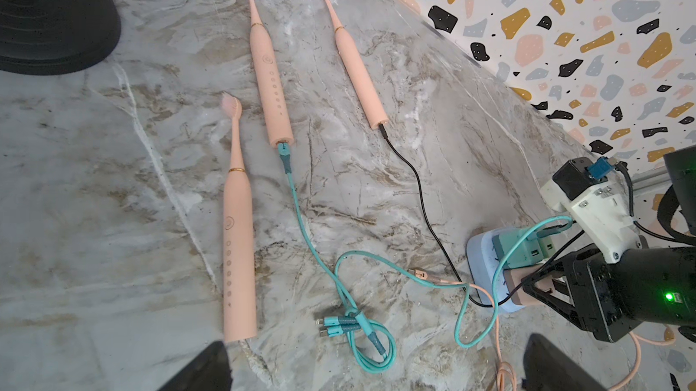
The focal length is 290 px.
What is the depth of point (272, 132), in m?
0.30
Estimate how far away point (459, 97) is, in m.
0.50
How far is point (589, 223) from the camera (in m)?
0.27
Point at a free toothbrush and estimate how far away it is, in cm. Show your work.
Position in the image: (240, 269)
Edge pixels: (232, 96), (240, 339)
Apparent span = √((240 − 232)² + (339 − 96)²) = 243 px
Physical span ≈ 20.5 cm
Distance = focal length × physical span / apparent span = 290 × 20.5 / 243 = 24.5 cm
